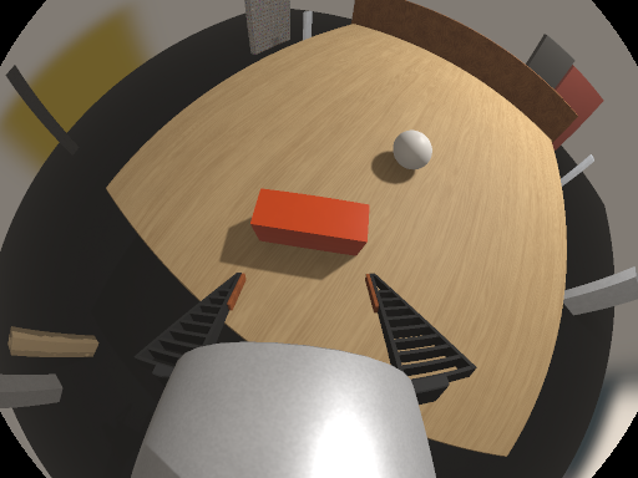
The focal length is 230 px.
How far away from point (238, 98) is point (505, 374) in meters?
0.743

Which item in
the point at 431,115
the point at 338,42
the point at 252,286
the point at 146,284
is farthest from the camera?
the point at 146,284

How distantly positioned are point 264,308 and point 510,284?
0.408m

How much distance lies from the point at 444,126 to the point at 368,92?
190mm

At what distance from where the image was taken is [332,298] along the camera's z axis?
0.910 feet

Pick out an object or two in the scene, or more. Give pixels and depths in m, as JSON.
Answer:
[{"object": "block", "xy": [310, 222], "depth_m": 0.250}, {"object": "ball", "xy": [413, 149], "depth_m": 0.303}]

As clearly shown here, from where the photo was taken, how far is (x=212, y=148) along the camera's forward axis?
1.154 ft

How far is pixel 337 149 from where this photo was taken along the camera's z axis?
36.1 centimetres

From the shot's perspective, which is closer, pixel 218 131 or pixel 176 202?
pixel 176 202

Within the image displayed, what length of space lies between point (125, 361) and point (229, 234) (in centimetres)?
150.1

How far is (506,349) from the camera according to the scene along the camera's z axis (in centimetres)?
25.4

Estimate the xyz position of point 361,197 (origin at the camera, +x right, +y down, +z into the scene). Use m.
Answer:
(0.064, -0.063, 0.330)

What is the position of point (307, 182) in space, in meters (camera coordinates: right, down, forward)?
(-0.018, -0.086, 0.334)

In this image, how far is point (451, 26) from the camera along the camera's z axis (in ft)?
1.495

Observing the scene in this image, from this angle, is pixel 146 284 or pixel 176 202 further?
pixel 146 284

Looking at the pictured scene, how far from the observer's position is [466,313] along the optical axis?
27.6cm

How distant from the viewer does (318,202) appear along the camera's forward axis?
259mm

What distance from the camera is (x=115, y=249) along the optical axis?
1.159 metres
